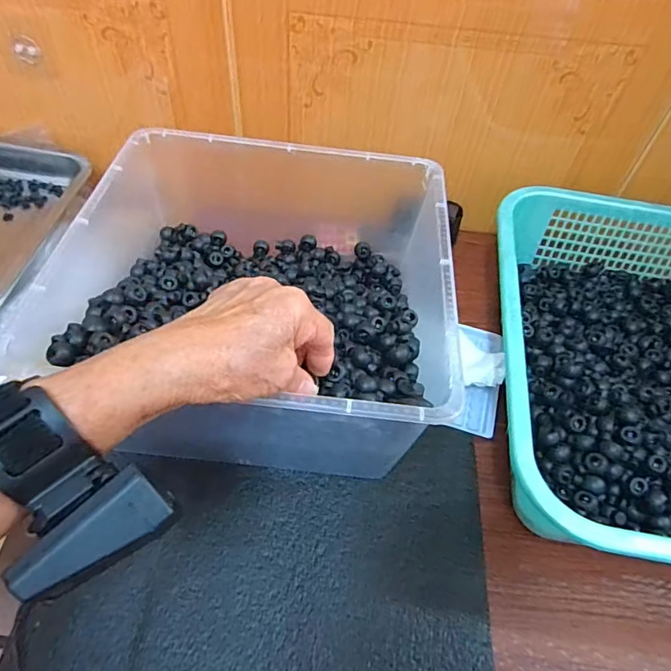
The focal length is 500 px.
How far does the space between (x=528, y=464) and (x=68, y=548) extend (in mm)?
286

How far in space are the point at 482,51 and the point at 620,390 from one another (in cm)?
34.4

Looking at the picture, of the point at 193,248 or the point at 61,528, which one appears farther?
the point at 193,248

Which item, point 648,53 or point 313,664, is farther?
point 648,53

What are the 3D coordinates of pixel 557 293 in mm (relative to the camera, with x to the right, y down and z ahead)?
(247, -46, 557)

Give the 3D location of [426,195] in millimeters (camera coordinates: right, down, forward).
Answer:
(90, -137, 498)

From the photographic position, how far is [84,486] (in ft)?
0.722

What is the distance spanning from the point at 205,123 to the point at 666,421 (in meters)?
0.552

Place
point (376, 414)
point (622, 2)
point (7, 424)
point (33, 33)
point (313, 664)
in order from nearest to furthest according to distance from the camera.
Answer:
point (7, 424)
point (376, 414)
point (313, 664)
point (622, 2)
point (33, 33)

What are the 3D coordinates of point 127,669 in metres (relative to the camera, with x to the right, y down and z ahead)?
(-0.141, 0.226, 0.327)

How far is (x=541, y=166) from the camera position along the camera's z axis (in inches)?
23.04

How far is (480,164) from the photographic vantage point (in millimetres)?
588

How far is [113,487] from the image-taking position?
21.8 centimetres

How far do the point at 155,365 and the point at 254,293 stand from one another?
72 mm

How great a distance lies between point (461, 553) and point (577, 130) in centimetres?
45.5

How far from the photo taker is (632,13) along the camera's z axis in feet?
1.513

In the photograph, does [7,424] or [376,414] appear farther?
[376,414]

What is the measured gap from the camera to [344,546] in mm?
390

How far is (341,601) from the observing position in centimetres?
36.5

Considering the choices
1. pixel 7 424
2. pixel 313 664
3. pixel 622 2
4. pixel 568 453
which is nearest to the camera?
pixel 7 424

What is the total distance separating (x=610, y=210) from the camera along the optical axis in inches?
21.85

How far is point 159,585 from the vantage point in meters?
0.361

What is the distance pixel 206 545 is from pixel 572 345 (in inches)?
14.93
